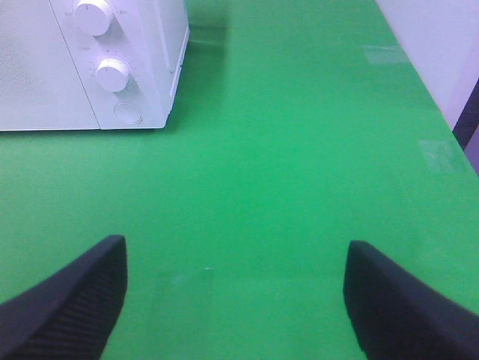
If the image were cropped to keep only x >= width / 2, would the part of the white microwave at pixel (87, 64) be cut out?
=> Yes
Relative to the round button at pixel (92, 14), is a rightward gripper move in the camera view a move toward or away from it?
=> Away from
